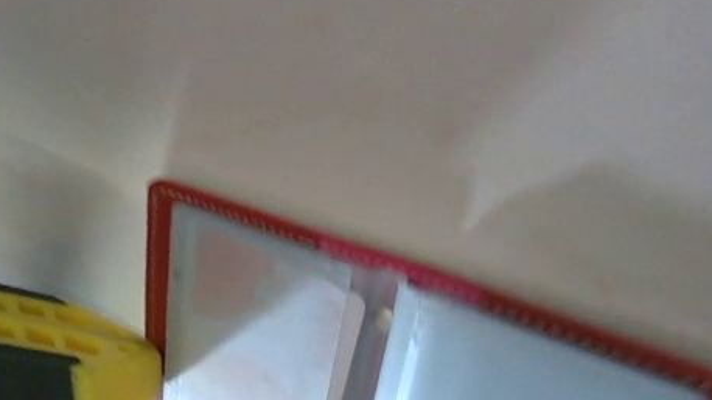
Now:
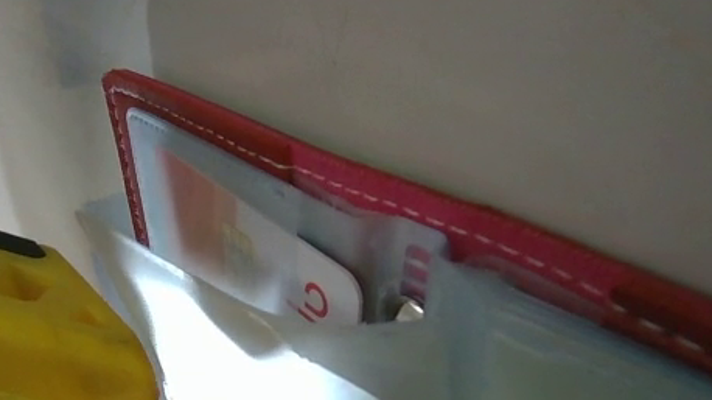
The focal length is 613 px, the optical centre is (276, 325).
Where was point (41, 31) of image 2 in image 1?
[49, 130]
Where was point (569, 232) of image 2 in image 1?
[490, 274]
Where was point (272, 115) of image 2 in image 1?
[313, 214]
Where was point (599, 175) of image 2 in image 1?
[503, 251]
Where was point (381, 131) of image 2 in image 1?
[393, 228]
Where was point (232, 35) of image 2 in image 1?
[289, 168]
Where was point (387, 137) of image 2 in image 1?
[397, 231]
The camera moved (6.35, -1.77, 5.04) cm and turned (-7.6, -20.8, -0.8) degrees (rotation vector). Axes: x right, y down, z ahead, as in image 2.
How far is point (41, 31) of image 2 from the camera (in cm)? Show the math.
Same point in image 1: (49, 130)
Lens distortion: small
Corrected for the turn = (49, 130) rotated by (7.6, 20.8, 0.8) degrees = (279, 50)
Shift in x = 279 − 41 = 238 px
Pixels from centre = 279 − 276 = 3 px
Depth = (focal length × move right − pixels from centre × move ahead) ÷ shift = (613 × 6.35 − 3 × 5.04) ÷ 238 = (3892.55 − 15.12) ÷ 238 = 3877.43 ÷ 238 = 16.3 cm
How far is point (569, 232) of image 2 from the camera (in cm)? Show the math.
Same point in image 1: (490, 274)
Lens distortion: small
Corrected for the turn = (490, 274) rotated by (7.6, 20.8, 0.8) degrees = (803, 173)
Shift in x = 803 − 569 = 234 px
Pixels from centre = 803 − 276 = 527 px
Depth = (focal length × move right − pixels from centre × move ahead) ÷ shift = (613 × 6.35 − 527 × 5.04) ÷ 234 = (3892.55 − 2656.08) ÷ 234 = 1236.47 ÷ 234 = 5.3 cm
